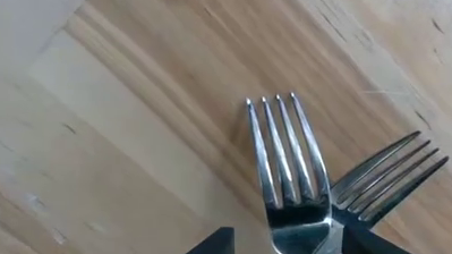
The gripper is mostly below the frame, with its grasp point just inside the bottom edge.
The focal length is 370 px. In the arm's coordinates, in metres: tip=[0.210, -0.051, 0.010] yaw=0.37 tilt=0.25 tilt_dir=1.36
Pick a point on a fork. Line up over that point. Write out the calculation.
Fork: pixel (299, 216)
Going straight down, the gripper lands at: (279, 225)
Error right in the picture ≈ 0.007 m
Error up in the picture ≈ 0.004 m
Picture right, in the arm's axes = (cos(yaw), sin(yaw)) = (cos(0.37), sin(0.37)) = (0.932, 0.362)
Picture up, in the arm's axes = (-sin(yaw), cos(yaw)) = (-0.362, 0.932)
Move = error right × picture right + error up × picture up = 0.007 × (0.932, 0.362) + 0.004 × (-0.362, 0.932) = (0.005, 0.006) m
Goal = tip + move = (0.210, -0.051) + (0.005, 0.006) = (0.215, -0.045) m
Distance to move = √(0.005² + 0.006²) = 0.008 m
Lined up already (within 0.02 m)? 0.008 < 0.02, so yes
